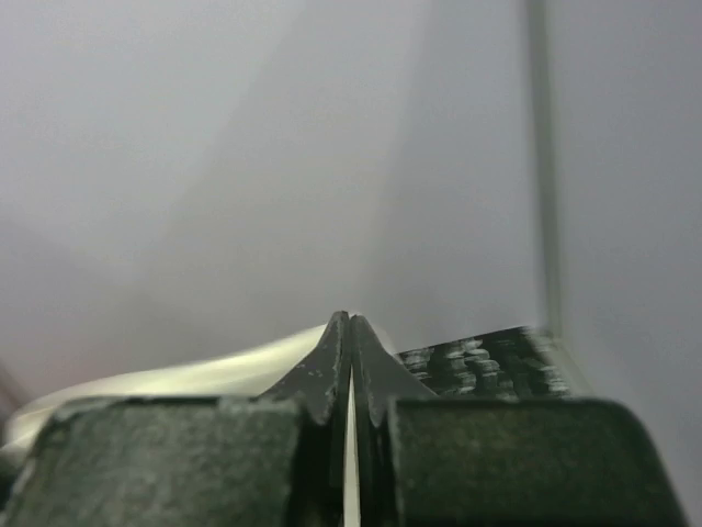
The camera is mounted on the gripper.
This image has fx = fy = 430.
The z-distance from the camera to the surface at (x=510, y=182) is 30.3 in.
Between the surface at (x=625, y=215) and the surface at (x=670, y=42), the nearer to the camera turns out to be the surface at (x=670, y=42).
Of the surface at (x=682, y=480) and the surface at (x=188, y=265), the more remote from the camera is the surface at (x=188, y=265).
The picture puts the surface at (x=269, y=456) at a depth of 1.3 in.
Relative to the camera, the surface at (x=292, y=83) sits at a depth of 26.4 in.
